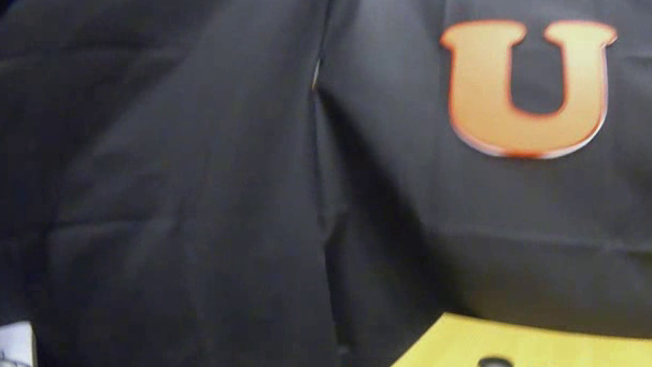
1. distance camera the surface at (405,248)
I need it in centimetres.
about 61.5 cm
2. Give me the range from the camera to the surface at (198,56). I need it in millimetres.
about 563 mm
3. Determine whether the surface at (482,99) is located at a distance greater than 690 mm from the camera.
no
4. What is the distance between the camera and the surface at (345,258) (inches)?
about 25.9 in
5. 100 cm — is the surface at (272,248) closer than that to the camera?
yes
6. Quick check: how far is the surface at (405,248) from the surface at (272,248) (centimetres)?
about 24.3 cm
